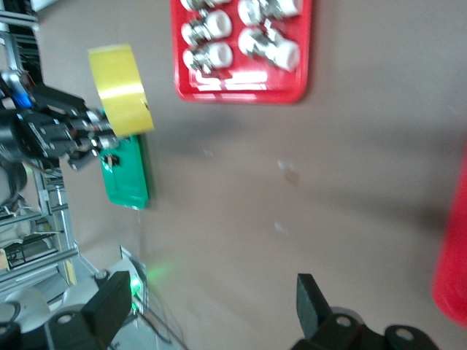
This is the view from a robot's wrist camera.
how far left right up down to get on the plain red tray at x=250, y=82
In centimetres, please.
4.3 cm right; 19.3 cm up
Is the plain red tray at x=250, y=82 still farther away than 30 cm along the line the tool tip is pointing?
Yes
